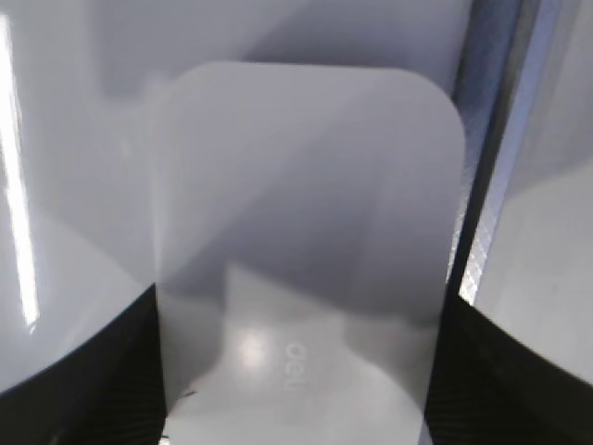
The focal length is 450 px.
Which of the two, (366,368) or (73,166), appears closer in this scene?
(366,368)

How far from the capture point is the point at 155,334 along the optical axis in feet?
0.323

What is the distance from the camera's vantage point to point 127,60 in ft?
0.378

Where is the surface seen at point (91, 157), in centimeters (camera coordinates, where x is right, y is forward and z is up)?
(-5.7, 12.6, 1.3)

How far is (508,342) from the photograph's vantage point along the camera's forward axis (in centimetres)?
8.4

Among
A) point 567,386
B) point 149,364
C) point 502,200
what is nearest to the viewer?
point 567,386

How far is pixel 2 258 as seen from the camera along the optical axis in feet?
0.458

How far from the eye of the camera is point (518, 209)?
0.434 feet

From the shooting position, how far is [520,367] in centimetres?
7.6

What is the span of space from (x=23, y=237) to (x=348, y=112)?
4.22 inches

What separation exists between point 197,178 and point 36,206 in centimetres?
6.9

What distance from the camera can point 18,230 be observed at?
136 mm

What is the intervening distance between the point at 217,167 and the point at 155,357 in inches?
1.70

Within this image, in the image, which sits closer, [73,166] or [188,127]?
[188,127]

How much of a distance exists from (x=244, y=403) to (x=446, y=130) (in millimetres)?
75

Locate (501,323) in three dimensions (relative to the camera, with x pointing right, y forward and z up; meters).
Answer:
(0.066, 0.148, -0.038)

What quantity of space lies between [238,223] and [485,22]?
2.92 inches

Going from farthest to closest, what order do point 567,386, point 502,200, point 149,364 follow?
point 502,200
point 149,364
point 567,386

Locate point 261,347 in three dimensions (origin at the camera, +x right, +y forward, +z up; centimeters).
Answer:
(-0.8, 10.1, -3.1)

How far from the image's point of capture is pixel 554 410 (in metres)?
0.065

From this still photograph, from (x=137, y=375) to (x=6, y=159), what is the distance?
0.078 meters

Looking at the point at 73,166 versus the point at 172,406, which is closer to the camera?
the point at 172,406

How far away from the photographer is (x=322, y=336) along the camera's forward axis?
0.101 metres
